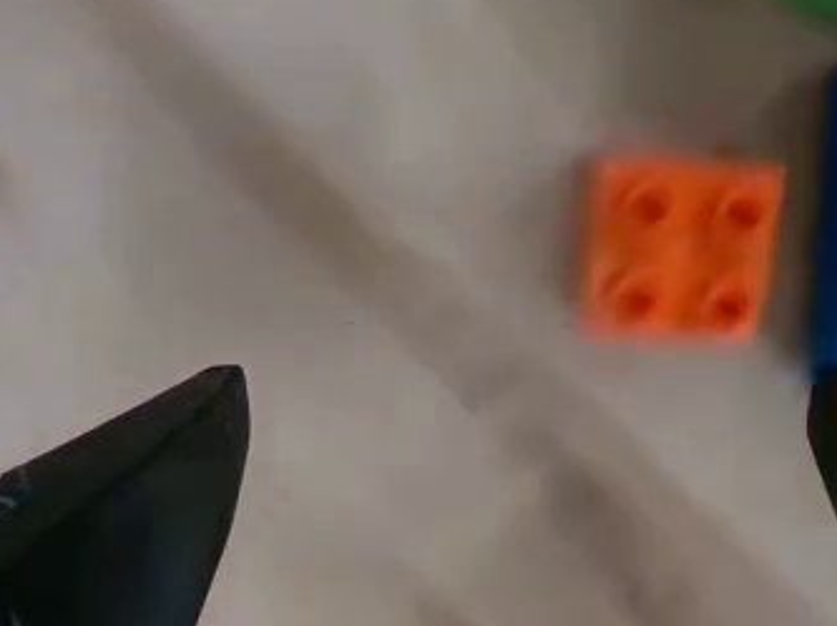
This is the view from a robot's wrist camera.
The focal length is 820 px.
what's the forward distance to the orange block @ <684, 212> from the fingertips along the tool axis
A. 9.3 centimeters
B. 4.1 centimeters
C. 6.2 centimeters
B
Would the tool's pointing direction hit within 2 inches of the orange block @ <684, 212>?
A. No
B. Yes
B
